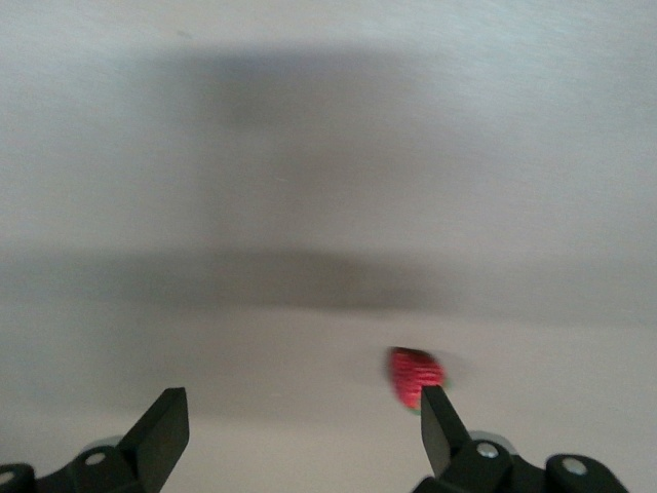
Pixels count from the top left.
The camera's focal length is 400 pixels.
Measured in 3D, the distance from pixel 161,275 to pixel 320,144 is 12.6 centimetres.
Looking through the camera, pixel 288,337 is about 24.7 centimetres away.
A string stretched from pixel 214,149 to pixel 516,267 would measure 17.1 centimetres.
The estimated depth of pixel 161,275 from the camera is 23.8 centimetres.
